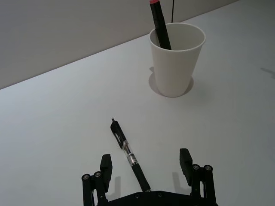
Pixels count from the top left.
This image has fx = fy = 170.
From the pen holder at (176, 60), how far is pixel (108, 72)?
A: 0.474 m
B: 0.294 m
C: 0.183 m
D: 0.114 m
C: 0.183 m

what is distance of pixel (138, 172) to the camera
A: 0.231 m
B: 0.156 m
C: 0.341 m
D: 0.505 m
A: 0.231 m

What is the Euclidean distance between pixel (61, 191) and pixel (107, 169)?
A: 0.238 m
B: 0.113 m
B: 0.113 m

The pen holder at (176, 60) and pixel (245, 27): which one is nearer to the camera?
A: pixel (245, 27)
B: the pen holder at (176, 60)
B: the pen holder at (176, 60)

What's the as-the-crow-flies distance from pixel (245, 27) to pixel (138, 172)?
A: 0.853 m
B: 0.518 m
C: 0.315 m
B: 0.518 m

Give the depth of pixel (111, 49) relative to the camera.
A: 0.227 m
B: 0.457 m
B: 0.457 m

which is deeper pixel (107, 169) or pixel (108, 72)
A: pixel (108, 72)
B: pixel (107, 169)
A: pixel (108, 72)

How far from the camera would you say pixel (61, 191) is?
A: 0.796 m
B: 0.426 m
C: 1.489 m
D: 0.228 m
D: 0.228 m

